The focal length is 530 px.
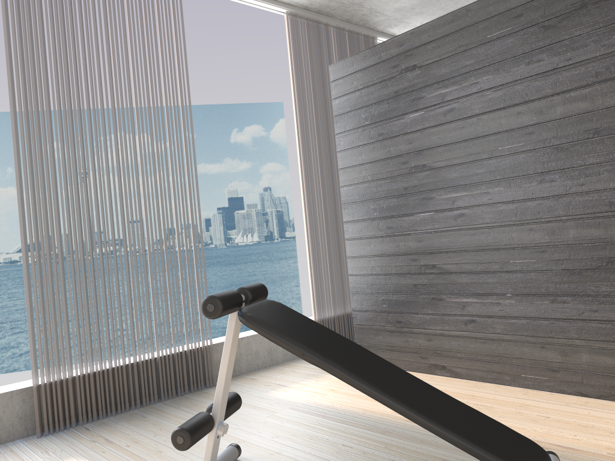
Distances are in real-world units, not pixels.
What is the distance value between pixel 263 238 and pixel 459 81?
30.2m

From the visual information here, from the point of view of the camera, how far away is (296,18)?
4.30 metres

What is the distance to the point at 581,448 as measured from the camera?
2.07 meters

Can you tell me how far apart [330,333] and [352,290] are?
1782 millimetres

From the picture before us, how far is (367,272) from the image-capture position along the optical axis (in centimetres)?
366

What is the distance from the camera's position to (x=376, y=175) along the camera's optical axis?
11.7 feet

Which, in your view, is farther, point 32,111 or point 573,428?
point 32,111

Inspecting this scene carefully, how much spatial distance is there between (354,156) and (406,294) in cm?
101

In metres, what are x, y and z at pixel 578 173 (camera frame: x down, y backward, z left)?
(-0.28, -2.61, -1.33)

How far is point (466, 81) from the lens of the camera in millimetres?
3026

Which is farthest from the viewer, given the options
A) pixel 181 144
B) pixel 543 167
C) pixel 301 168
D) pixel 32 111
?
pixel 301 168

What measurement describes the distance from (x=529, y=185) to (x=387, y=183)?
952 millimetres

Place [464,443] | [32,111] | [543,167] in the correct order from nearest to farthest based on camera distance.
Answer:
[464,443], [543,167], [32,111]

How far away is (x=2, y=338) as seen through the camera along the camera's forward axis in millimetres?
29732

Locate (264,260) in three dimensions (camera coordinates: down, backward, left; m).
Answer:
(1.84, -33.00, 2.66)

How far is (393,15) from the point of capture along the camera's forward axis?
4590 mm

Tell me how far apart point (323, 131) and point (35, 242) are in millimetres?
2385

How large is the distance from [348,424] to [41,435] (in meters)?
1.63

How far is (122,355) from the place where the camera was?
313cm

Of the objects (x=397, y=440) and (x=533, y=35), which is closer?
(x=397, y=440)

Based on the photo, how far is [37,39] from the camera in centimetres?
297

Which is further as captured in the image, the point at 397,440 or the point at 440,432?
the point at 397,440

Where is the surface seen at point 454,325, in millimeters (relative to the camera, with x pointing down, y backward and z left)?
(564, -3175, -879)
